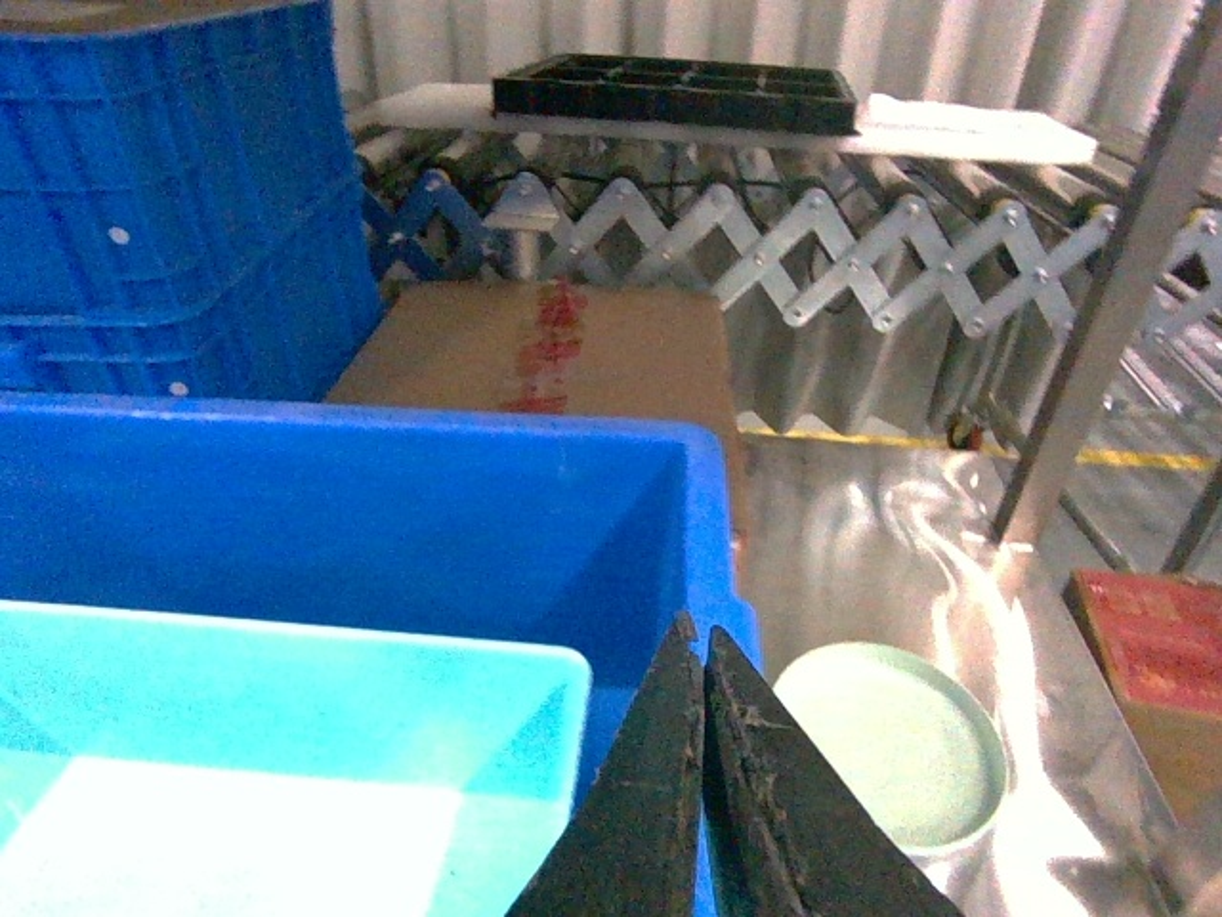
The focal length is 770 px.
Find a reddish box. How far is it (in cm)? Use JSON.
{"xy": [1154, 650], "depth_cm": 84.2}
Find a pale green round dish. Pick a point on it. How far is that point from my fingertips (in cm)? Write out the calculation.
Where the fingertips would meet: pixel (691, 648), depth ≈ 10.1 cm
Pale green round dish: pixel (890, 746), depth ≈ 67.1 cm
Ahead = object depth − fingertip depth = 67.1 − 10.1 = 57.0 cm
Right of the fingertips ≈ 22.6 cm
Down from the fingertips ≈ 21.6 cm
Straight-line distance = √(ahead² + right² + down²) = √(57.0² + 22.6² + 21.6²) = 65.0 cm
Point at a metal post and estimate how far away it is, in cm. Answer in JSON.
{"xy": [1116, 285], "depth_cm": 67.5}
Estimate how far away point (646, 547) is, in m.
0.39
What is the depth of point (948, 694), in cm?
70.3
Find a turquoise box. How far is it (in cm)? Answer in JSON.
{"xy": [289, 765], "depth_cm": 39.0}
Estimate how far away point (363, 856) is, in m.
0.36
